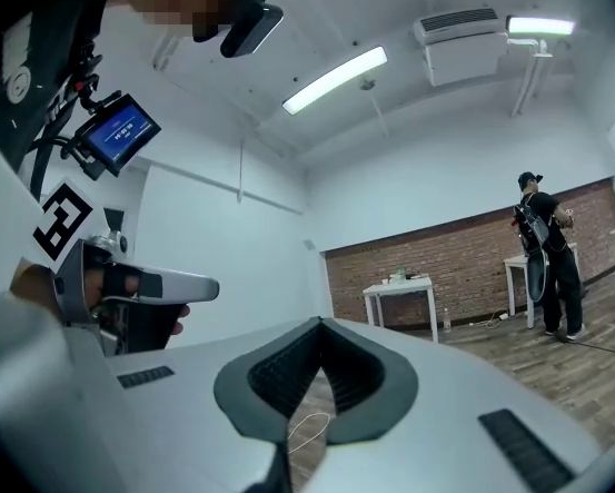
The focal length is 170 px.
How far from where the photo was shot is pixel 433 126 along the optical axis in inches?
73.00

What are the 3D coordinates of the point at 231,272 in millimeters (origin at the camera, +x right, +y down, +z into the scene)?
(-836, 288, 1780)

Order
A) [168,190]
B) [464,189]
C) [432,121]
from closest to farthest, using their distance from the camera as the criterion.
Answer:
[168,190] → [464,189] → [432,121]

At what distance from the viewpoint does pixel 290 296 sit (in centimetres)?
242.7

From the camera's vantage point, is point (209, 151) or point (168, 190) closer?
point (168, 190)

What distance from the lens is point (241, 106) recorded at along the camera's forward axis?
5.939 feet

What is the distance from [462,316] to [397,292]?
1.144 meters

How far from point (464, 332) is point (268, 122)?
3.942m

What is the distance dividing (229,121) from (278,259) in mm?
2145

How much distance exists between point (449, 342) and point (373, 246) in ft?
5.596

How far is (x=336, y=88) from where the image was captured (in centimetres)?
171.2

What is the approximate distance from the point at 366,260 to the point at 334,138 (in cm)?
212.7

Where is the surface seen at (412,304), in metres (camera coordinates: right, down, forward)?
(1.495, 0.863, 2.116)

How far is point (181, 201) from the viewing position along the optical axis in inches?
56.47

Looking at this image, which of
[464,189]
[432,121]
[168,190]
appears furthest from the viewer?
[432,121]

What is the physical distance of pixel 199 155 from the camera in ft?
5.262

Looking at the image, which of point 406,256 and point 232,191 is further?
point 406,256

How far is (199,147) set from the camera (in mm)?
1603

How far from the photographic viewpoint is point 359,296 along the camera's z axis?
8.642ft

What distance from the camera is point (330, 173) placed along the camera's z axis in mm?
2970

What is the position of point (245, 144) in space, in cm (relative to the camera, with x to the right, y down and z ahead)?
(-93.9, -148.6, 214.3)

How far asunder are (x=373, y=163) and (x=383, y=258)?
5.263 feet
